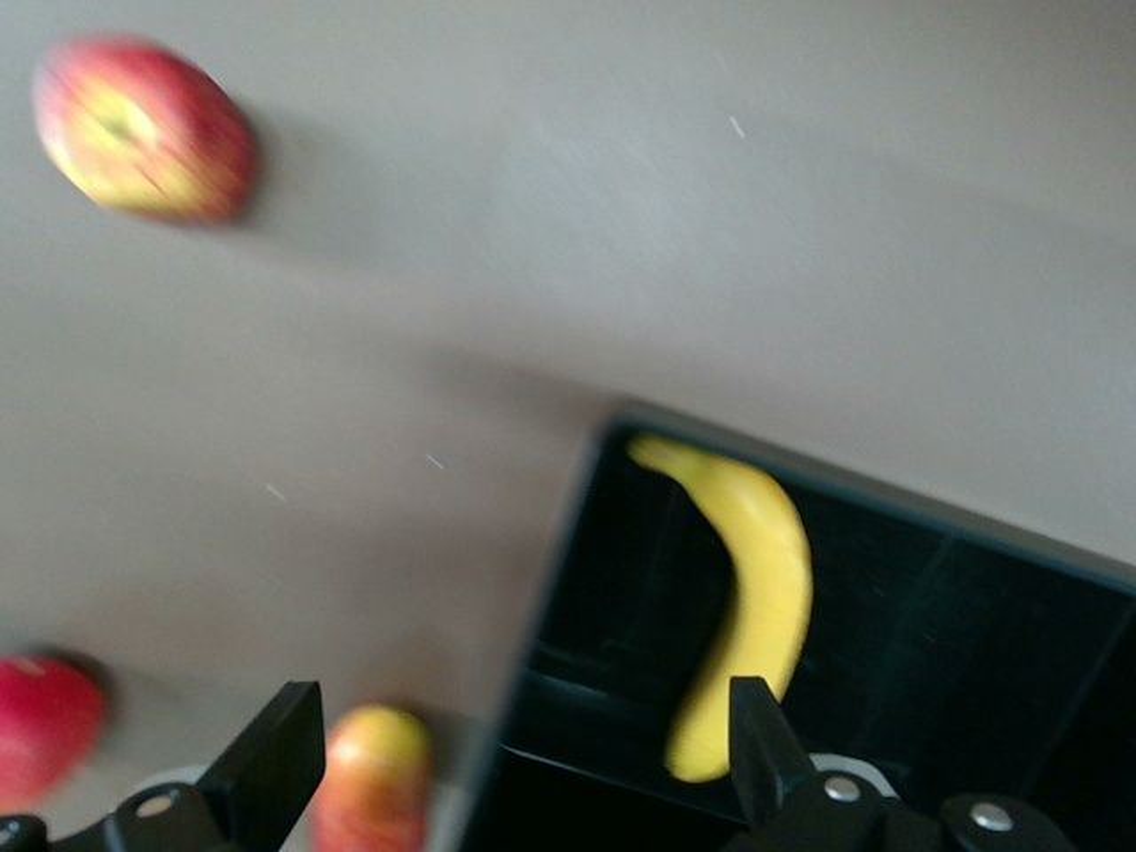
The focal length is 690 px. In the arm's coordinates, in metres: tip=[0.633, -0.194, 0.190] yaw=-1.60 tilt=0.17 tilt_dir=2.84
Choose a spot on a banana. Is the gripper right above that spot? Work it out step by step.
Banana: at (758, 639)
Going straight down, the gripper lands at: (570, 457)
Offset right in the picture ≈ 0.092 m
Offset up in the picture ≈ -0.081 m
Picture right, in the arm's axes = (cos(yaw), sin(yaw)) = (cos(-1.60), sin(-1.60)) = (-0.029, -1.000)
Picture up, in the arm's axes = (-sin(yaw), cos(yaw)) = (1.000, -0.029)
Move = offset right × picture right + offset up × picture up = 0.092 × (-0.029, -1.000) + (-0.081) × (1.000, -0.029) = (-0.084, -0.090) m
Goal = tip + move = (0.633, -0.194) + (-0.084, -0.090) = (0.549, -0.284) m
Distance to move = √((-0.084)² + (-0.090)²) = 0.123 m
Lined up (within 0.02 m)? 0.123 ≥ 0.02, so no
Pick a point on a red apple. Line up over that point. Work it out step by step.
Red apple: at (54, 709)
Going straight down, the gripper lands at: (570, 457)
Offset right in the picture ≈ -0.273 m
Offset up in the picture ≈ -0.124 m
Picture right, in the arm's axes = (cos(yaw), sin(yaw)) = (cos(-1.60), sin(-1.60)) = (-0.029, -1.000)
Picture up, in the arm's axes = (-sin(yaw), cos(yaw)) = (1.000, -0.029)
Move = offset right × picture right + offset up × picture up = -0.273 × (-0.029, -1.000) + (-0.124) × (1.000, -0.029) = (-0.116, 0.277) m
Goal = tip + move = (0.633, -0.194) + (-0.116, 0.277) = (0.517, 0.083) m
Distance to move = √((-0.116)² + 0.277²) = 0.300 m
Lined up to begin with (within 0.02 m)? 0.300 ≥ 0.02, so no
